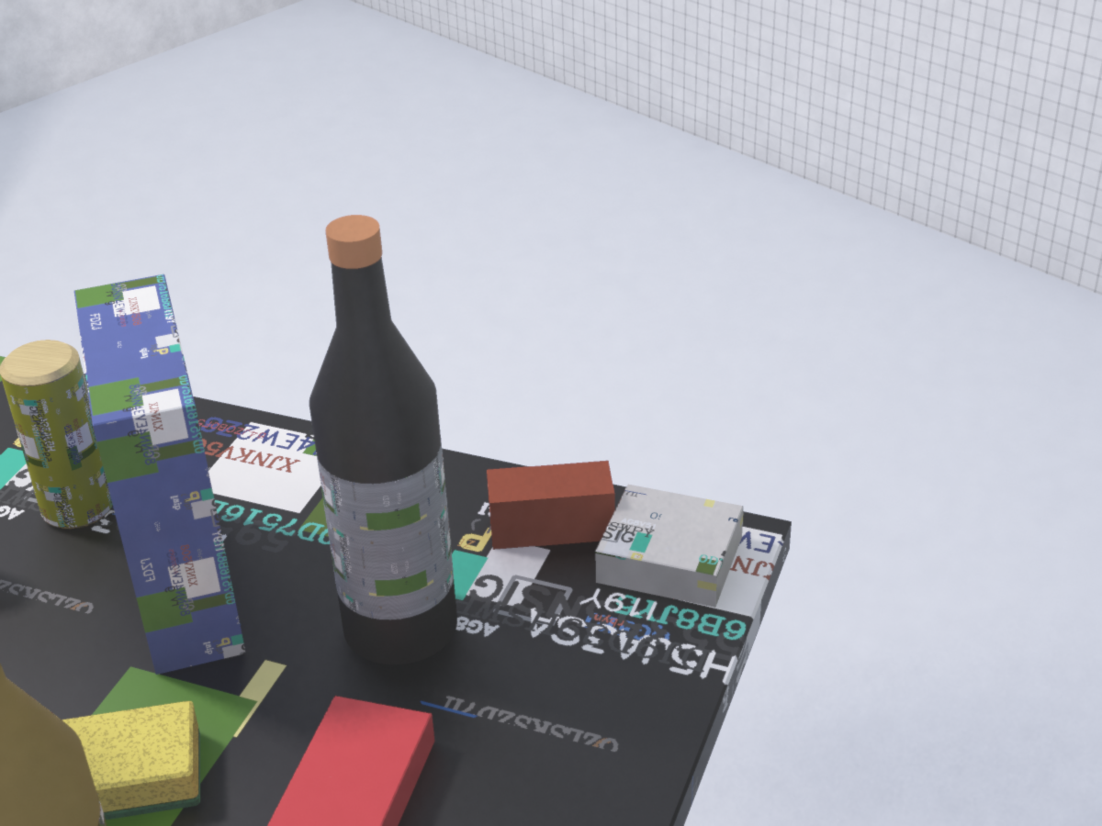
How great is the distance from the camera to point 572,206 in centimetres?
338.2

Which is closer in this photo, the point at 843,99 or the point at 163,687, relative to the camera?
the point at 163,687

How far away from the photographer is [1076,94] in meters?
2.881

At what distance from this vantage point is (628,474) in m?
2.641

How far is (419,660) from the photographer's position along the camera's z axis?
1.029 metres

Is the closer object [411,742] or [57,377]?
[411,742]

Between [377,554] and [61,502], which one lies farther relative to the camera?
[61,502]

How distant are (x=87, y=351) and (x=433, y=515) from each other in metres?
0.232

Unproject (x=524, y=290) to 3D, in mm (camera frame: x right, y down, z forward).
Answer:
(-51, -240, 3116)

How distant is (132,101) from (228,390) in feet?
4.277

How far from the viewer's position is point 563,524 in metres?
1.106

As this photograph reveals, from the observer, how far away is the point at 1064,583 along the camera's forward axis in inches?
94.39

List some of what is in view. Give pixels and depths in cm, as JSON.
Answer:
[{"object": "block", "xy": [550, 504], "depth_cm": 109.4}, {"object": "can", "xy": [57, 432], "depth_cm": 109.3}]

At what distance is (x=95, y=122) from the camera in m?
3.784

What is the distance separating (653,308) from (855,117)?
633 millimetres

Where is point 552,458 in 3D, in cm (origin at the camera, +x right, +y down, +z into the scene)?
(0.2, 7.7, 268.3)

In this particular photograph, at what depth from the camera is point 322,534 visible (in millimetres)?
1133

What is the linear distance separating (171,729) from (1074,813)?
1461mm
